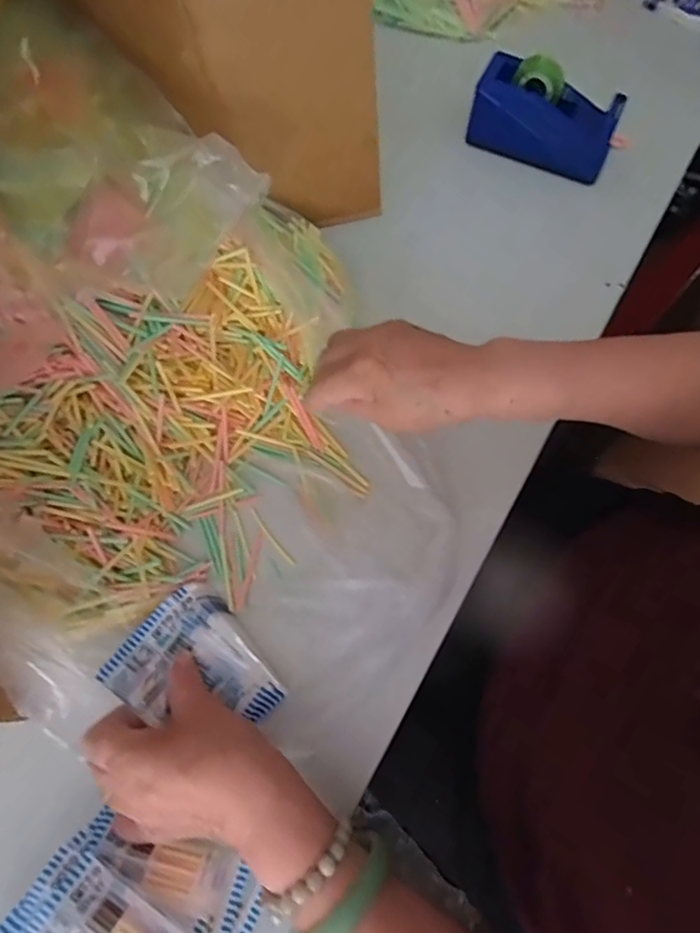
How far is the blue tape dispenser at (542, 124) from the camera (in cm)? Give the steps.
Opposite edges: (474, 92), (612, 140)
True size: about 15.2 cm
Size in pixels = sqrt((612 - 474)^2 + (140 - 92)^2) = 146 px
Focal length: about 540 px
Distance from the camera = focal length * true size / size in pixels = 540 * 15.2 / 146 = 56.2 cm
